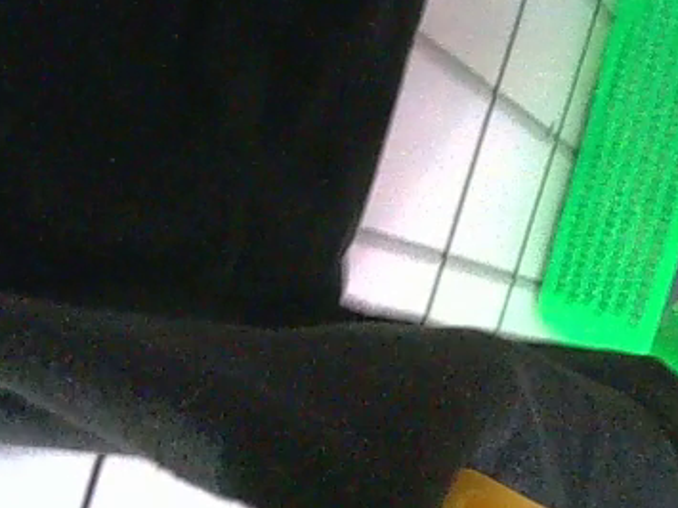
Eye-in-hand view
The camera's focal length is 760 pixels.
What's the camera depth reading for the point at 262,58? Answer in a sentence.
Its depth is about 28.8cm.
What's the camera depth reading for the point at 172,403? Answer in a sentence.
Its depth is about 8.7cm.
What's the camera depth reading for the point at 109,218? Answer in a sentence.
Its depth is about 25.6cm.
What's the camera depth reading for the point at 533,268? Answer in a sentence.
Its depth is about 54.1cm.
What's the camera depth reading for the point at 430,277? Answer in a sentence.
Its depth is about 43.7cm.
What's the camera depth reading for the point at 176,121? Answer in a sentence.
Its depth is about 26.7cm.
